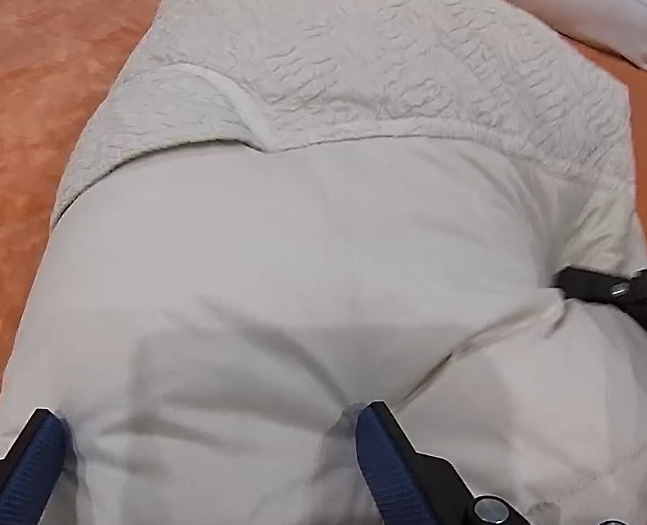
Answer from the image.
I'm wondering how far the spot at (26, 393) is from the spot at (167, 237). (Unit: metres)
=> I get 0.056 m.
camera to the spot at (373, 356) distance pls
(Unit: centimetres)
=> The depth is 12.0 cm.
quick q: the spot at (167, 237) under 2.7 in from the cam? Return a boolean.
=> False
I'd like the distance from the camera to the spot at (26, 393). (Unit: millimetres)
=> The depth is 102 mm.
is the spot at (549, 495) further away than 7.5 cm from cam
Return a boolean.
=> True
